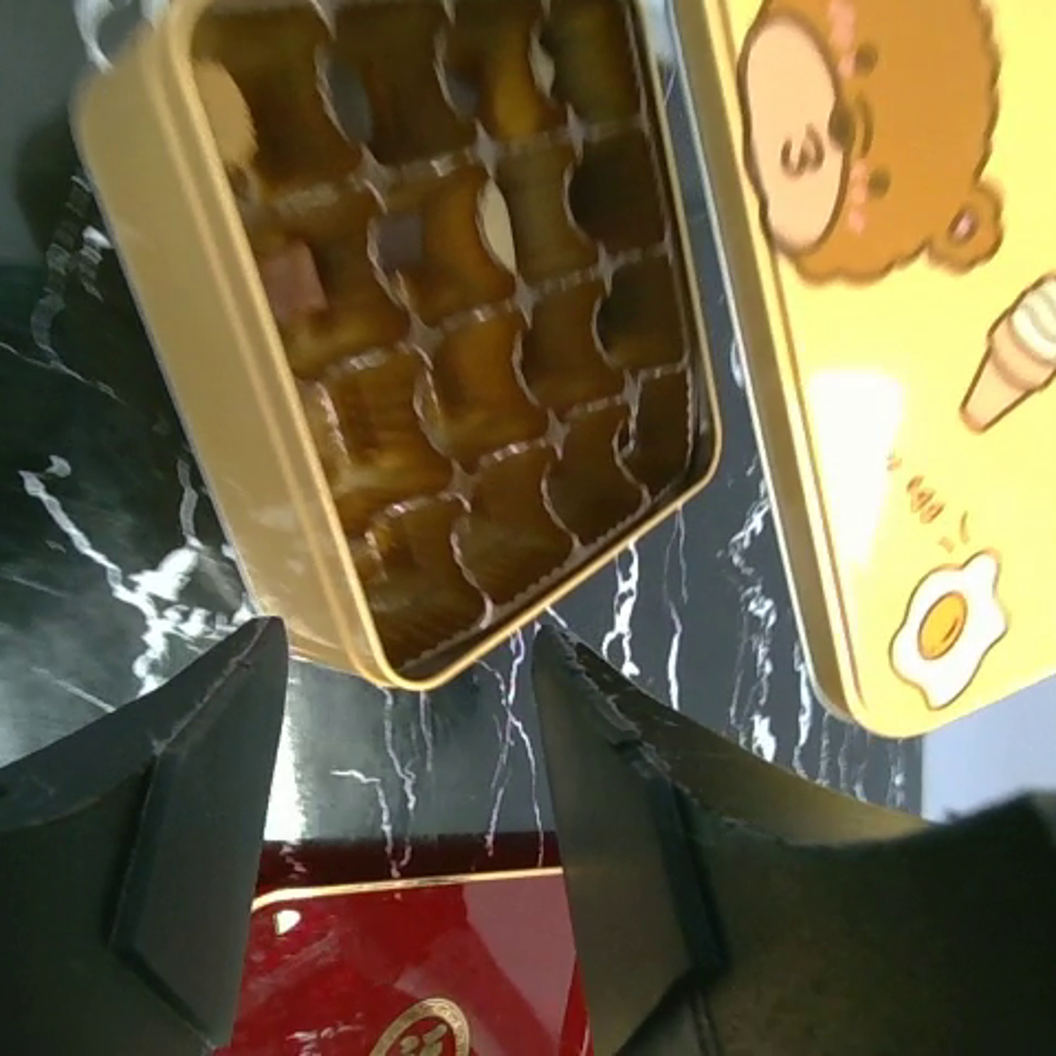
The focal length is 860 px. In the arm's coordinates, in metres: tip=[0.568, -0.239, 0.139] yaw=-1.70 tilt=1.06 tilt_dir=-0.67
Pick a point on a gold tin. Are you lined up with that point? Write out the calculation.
Gold tin: pixel (397, 214)
Spot straight below the gripper: (123, 594)
Error right in the picture ≈ 0.062 m
Error up in the picture ≈ 0.109 m
Picture right, in the arm's axes = (cos(yaw), sin(yaw)) = (cos(-1.70), sin(-1.70)) = (-0.129, -0.992)
Picture up, in the arm's axes = (-sin(yaw), cos(yaw)) = (0.992, -0.129)
Move = error right · picture right + error up · picture up = 0.062 · (-0.129, -0.992) + 0.109 · (0.992, -0.129) = (0.100, -0.076) m
Target = tip + move = (0.568, -0.239) + (0.100, -0.076) = (0.668, -0.315) m
Distance to move = √(0.100² + (-0.076)²) = 0.126 m
Lined up (within 0.02 m)? 0.126 ≥ 0.02, so no
